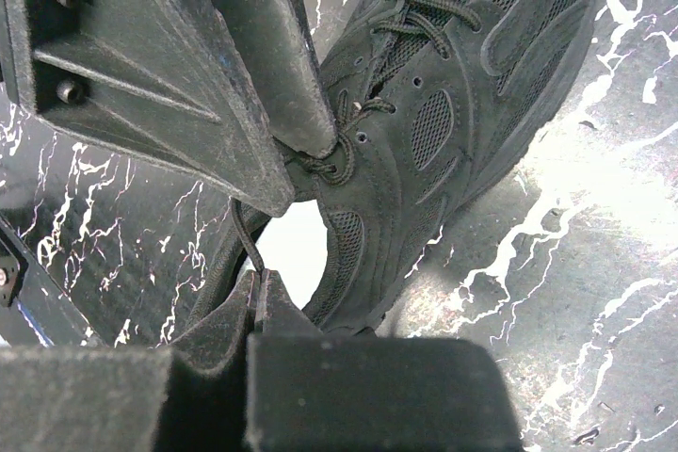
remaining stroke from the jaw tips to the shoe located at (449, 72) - 6 cm
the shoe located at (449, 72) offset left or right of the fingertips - Right 7 cm
